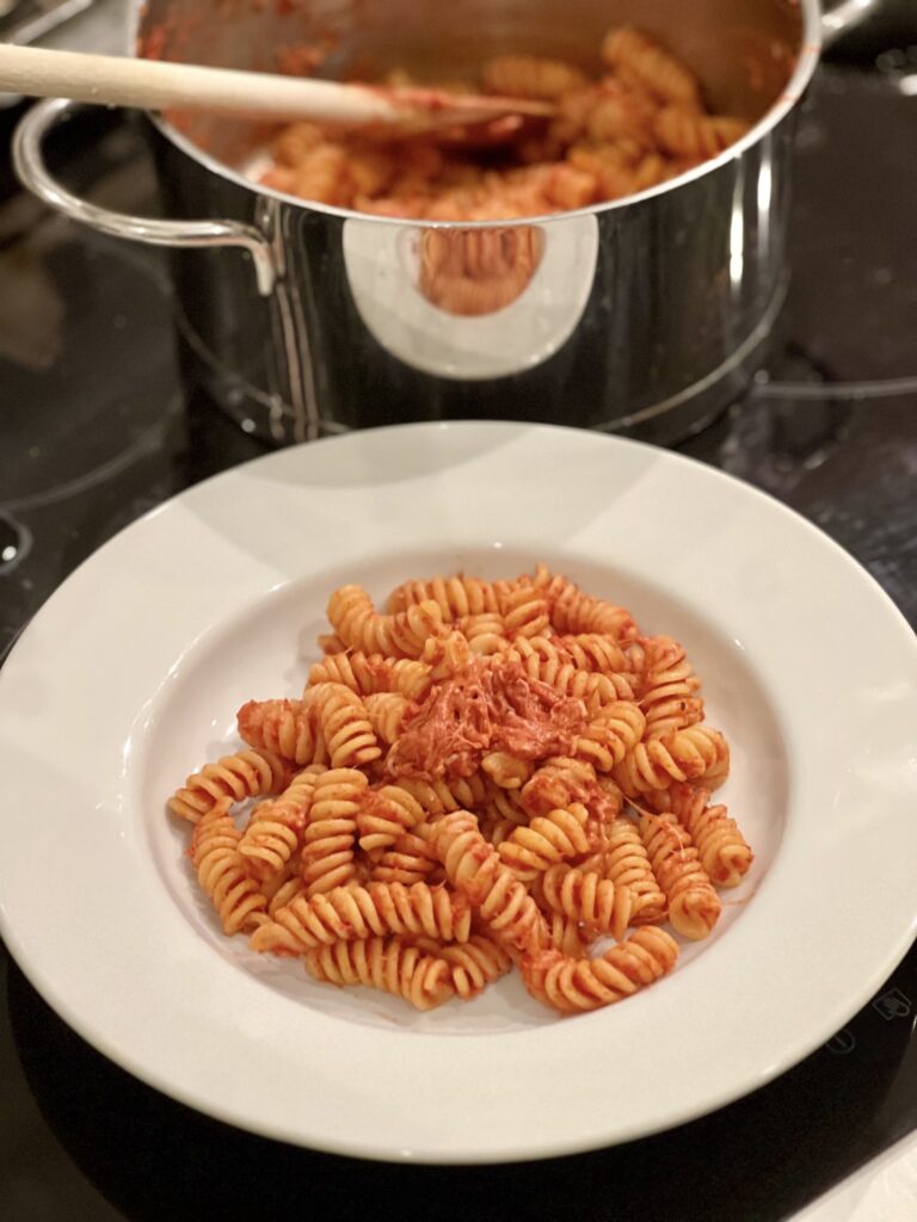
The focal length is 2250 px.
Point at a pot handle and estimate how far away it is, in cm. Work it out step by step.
Pixel: (122, 220)
Edge pixels: (12, 144), (274, 276)
Size in pixels = √((274 - 12)² + (276 - 144)²) = 293 px
True size ≈ 9.2 cm
Distance = focal length · true size / size in pixels = 2250 · 9.2 / 293 = 70.6 cm
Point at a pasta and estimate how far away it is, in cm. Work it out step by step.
Pixel: (475, 801)
Edge pixels: (183, 815), (725, 771)
Size in pixels = √((725 - 183)² + (815 - 771)²) = 544 px
True size ≈ 15.2 cm
Distance = focal length · true size / size in pixels = 2250 · 15.2 / 544 = 62.9 cm
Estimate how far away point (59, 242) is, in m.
0.883
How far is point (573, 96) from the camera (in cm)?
83.9
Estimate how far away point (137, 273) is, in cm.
86.8
